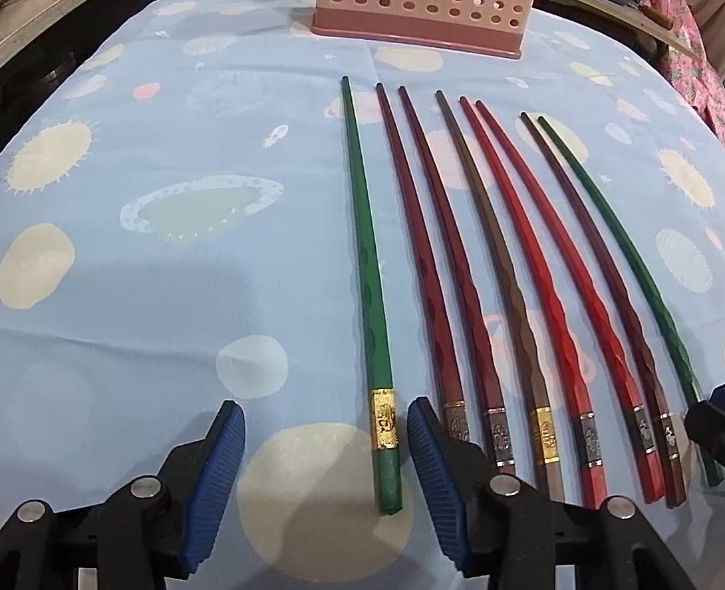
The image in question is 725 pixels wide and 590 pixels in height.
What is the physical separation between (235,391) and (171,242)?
7.2cm

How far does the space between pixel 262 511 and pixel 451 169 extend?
0.569 ft

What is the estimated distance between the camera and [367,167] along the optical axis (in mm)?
191

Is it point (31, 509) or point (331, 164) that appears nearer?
point (31, 509)

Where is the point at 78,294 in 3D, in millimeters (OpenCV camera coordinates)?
(-116, 0, 138)

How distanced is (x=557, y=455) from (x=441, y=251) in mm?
93

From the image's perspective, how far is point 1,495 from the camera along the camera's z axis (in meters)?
0.090

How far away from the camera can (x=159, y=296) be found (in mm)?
142

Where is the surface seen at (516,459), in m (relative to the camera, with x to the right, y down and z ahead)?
(0.053, 0.055, 0.124)

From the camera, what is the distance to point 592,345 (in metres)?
0.151

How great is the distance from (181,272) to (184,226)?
0.024 m

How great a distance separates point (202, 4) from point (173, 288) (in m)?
0.364

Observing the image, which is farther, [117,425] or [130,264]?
[130,264]

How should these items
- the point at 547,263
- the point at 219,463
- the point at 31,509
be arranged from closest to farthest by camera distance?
the point at 31,509 < the point at 219,463 < the point at 547,263

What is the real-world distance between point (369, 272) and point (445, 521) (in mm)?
98

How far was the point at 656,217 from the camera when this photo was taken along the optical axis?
0.672 ft

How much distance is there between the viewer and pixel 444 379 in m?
0.136

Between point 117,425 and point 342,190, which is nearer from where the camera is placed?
point 117,425

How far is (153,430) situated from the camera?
4.57 inches

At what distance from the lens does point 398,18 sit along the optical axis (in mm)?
271

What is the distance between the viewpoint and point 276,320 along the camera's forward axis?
0.469 feet

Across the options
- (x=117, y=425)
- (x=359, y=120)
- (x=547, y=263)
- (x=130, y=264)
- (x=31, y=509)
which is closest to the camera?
(x=31, y=509)

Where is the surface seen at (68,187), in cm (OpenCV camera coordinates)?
(-15.3, -5.8, 17.0)
